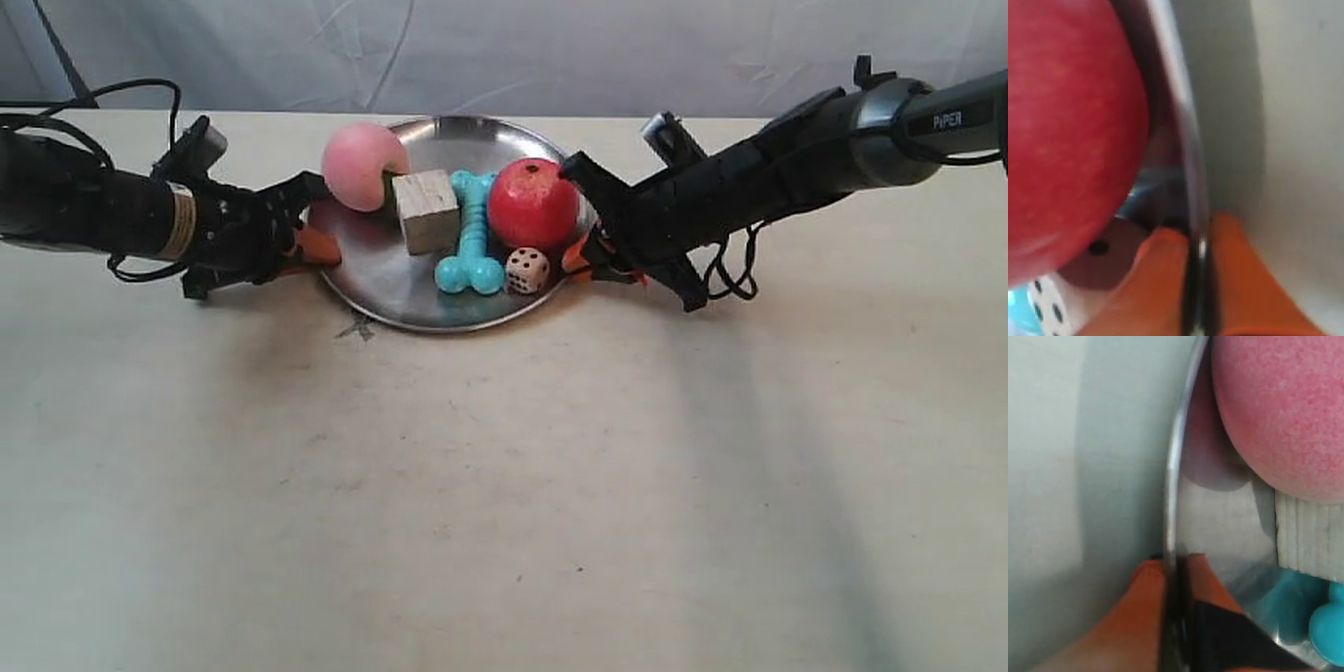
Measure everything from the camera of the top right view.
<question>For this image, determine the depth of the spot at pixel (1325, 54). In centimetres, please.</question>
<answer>10.6cm.</answer>
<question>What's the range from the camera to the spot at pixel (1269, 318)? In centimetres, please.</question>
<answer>7.8cm.</answer>
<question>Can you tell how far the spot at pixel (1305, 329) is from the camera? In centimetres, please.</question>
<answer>7.6cm.</answer>
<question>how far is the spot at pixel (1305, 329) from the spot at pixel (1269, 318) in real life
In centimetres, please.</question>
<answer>0.5cm.</answer>
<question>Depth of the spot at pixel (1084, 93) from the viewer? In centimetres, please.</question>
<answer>9.7cm.</answer>
